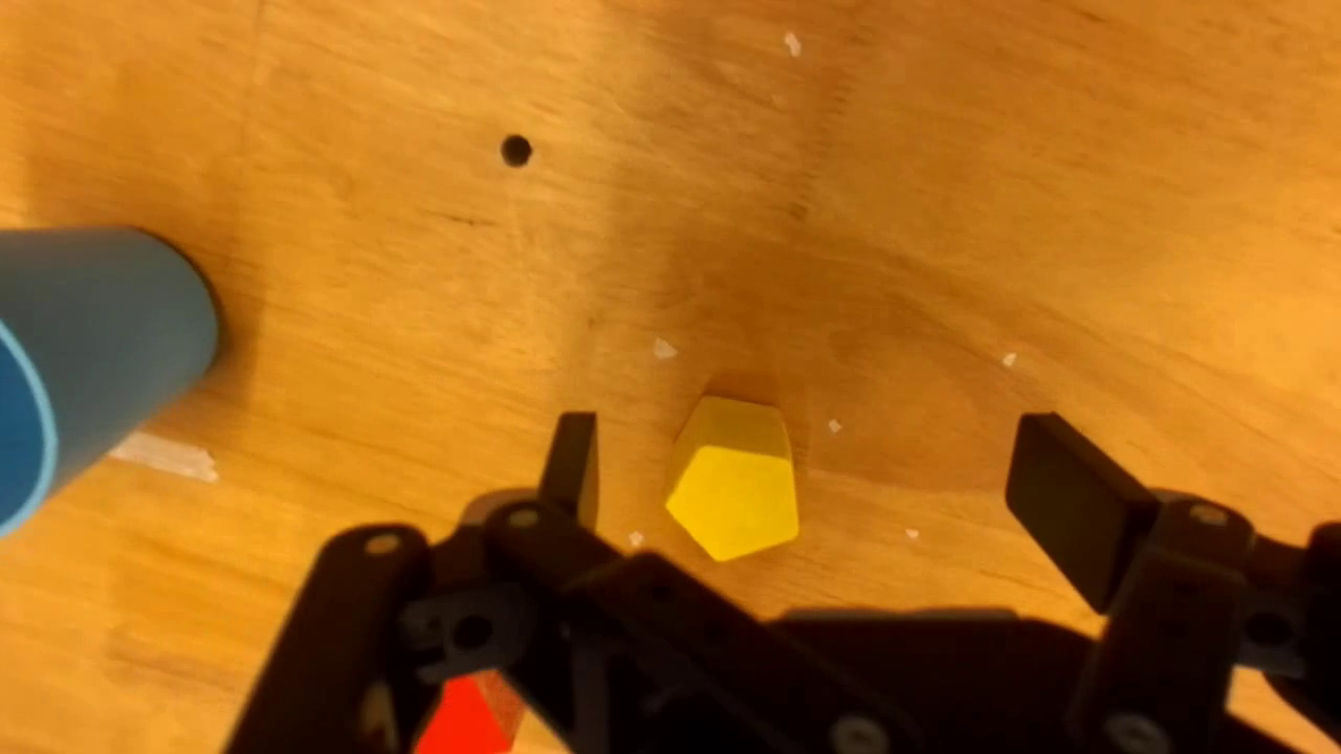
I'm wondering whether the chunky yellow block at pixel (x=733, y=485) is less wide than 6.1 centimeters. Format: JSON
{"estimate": true}
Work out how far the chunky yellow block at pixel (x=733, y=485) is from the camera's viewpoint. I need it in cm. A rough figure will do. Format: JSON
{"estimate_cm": 21}
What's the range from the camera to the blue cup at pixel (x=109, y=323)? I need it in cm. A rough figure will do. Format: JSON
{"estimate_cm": 20}
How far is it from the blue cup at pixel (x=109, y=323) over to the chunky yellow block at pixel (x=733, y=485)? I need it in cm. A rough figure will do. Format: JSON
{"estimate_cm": 17}
